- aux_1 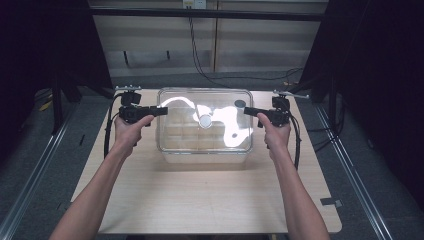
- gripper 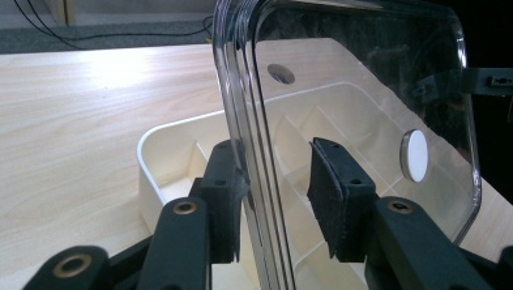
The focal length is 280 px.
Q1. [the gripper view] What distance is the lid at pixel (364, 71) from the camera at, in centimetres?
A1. approximately 20.6 centimetres

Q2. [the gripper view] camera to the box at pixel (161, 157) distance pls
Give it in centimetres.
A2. approximately 23.3 centimetres

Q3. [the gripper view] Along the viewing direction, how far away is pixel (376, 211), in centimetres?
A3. approximately 6.9 centimetres

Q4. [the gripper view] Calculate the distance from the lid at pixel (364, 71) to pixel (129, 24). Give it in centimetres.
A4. approximately 151.4 centimetres

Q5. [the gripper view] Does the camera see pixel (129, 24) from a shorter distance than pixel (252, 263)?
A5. nope

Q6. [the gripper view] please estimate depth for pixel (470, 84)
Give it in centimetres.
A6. approximately 26.5 centimetres

